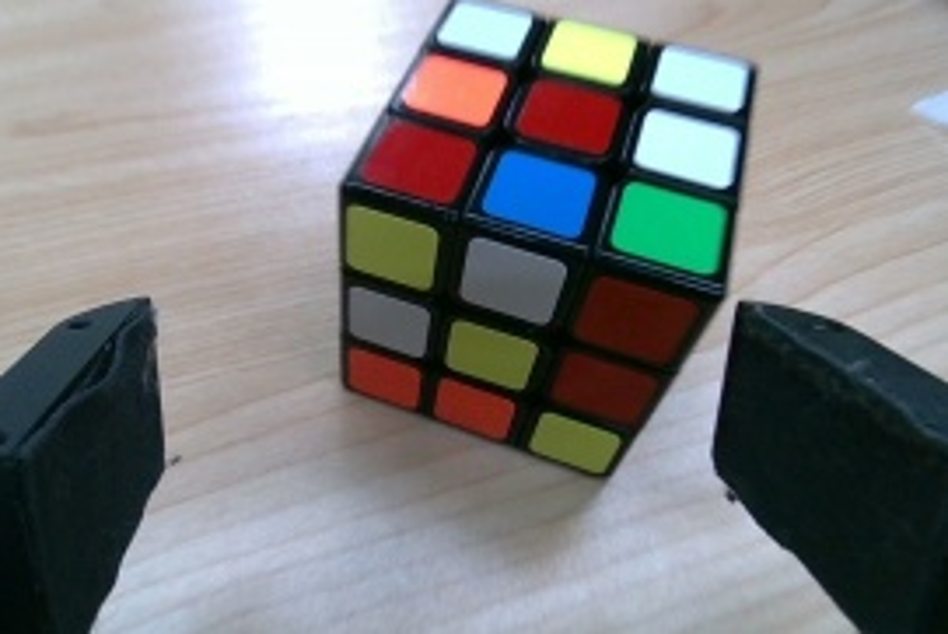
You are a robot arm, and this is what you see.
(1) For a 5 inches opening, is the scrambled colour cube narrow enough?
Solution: yes
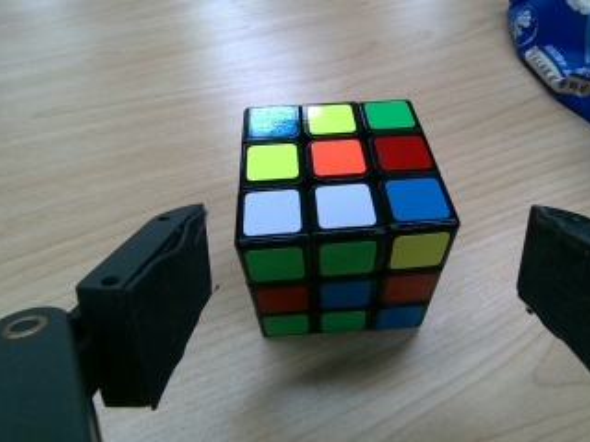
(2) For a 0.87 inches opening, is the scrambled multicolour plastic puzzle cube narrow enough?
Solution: no
